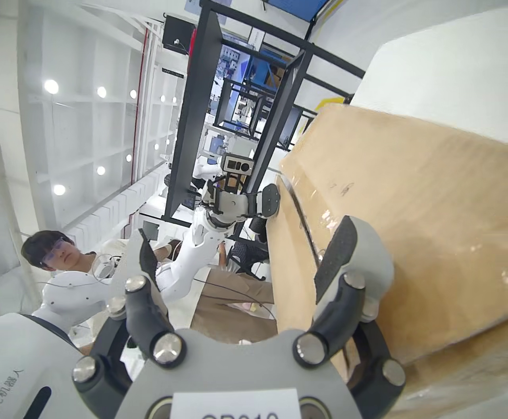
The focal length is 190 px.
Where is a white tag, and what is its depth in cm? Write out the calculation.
Pixel: (238, 405)
Edges: (172, 403), (299, 403)
Apparent span = 299 - 172 = 127 px
Actual span ≈ 3.2 cm
Depth = focal length * actual span / apparent span = 190 * 3.2 / 127 = 4.8 cm
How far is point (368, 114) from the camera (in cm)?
18.1
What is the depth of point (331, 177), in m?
0.200
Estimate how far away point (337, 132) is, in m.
0.222
